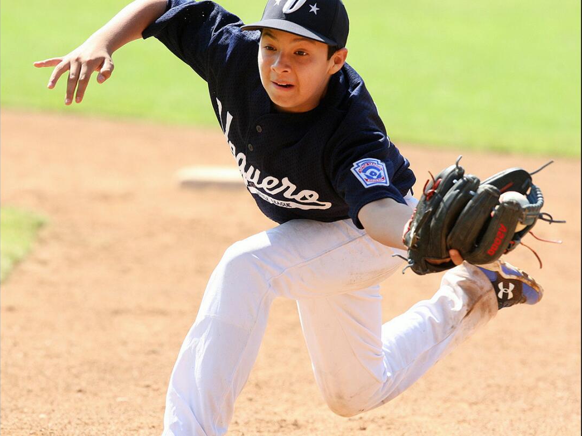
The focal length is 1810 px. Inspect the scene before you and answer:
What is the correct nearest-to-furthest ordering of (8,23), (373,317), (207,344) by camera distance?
(207,344) < (373,317) < (8,23)

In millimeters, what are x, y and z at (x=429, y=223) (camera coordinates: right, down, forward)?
(425, 17, 5531)

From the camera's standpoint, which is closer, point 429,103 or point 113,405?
point 113,405

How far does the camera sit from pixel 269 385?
9.92m

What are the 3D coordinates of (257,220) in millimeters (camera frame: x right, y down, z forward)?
(-297, 21, 15922)

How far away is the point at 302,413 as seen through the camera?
9078mm

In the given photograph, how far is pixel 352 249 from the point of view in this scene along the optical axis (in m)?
6.63

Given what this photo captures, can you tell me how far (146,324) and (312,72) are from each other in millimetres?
5720

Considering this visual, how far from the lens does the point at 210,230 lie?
51.1 ft

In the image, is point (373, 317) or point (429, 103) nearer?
point (373, 317)

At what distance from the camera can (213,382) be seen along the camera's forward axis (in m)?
6.07

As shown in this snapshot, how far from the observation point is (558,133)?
23.7 metres

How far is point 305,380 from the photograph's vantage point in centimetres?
1016

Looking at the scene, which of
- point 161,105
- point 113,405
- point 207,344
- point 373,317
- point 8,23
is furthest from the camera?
point 8,23

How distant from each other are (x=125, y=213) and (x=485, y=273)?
871cm

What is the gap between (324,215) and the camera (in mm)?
6750

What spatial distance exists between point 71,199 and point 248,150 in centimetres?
1021

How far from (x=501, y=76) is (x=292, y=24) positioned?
2328 centimetres

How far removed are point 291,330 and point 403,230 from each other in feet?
20.4

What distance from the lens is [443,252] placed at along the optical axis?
18.2 feet

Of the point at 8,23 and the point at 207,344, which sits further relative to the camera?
the point at 8,23

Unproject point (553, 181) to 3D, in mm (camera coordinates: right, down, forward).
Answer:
(2791, -387, 19220)

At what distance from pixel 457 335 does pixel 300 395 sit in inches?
81.5
